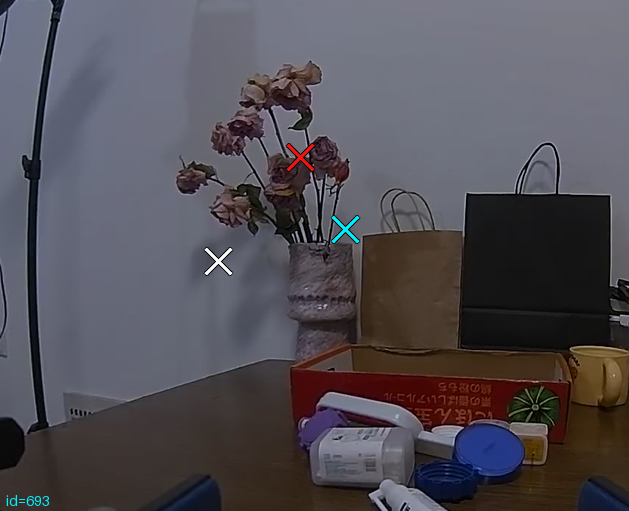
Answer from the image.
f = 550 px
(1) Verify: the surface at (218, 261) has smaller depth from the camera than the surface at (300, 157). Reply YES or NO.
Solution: NO
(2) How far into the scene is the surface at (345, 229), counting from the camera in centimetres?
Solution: Roughly 114.1 cm
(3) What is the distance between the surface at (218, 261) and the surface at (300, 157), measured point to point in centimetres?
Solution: Roughly 40.8 cm
